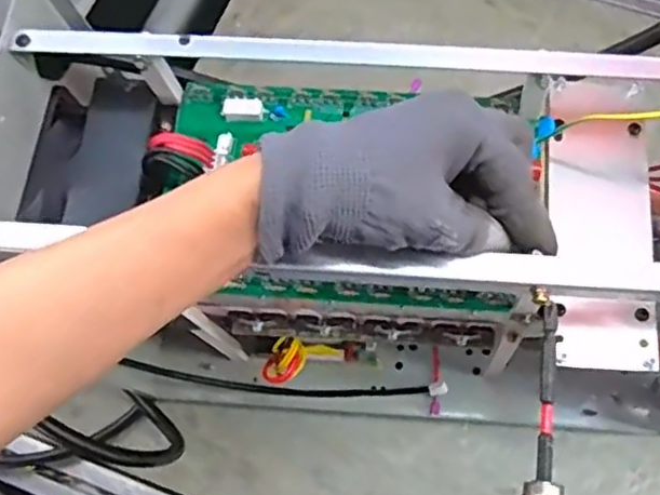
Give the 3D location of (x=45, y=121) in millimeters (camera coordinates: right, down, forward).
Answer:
(-168, -76, 446)

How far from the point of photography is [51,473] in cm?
64.7

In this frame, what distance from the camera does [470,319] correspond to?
464 mm

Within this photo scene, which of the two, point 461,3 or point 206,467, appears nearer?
point 206,467

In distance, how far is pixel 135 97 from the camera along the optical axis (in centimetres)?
44.4

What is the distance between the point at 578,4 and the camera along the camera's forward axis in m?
0.725

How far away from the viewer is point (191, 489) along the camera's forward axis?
0.621 metres

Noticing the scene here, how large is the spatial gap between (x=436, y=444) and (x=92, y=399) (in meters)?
0.309

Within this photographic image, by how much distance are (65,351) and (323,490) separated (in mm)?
357

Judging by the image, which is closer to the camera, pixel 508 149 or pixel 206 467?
pixel 508 149

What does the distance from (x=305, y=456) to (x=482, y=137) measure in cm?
38.8

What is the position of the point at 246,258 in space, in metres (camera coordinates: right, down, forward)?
(-0.036, 0.005, 0.318)

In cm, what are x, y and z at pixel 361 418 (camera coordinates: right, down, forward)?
(2.8, 14.7, 61.1)

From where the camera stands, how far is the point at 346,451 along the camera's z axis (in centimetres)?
60.8

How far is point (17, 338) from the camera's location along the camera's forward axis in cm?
29.4

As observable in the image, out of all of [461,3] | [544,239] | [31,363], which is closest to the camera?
[31,363]

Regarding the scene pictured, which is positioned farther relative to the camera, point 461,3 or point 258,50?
point 461,3

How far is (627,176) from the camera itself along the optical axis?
16.41 inches

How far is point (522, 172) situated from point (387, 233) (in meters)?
0.071

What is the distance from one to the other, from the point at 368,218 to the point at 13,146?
0.232 metres

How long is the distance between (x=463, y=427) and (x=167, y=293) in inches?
14.38

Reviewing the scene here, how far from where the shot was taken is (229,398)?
0.632 metres

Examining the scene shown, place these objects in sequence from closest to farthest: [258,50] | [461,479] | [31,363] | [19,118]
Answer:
[31,363] → [258,50] → [19,118] → [461,479]
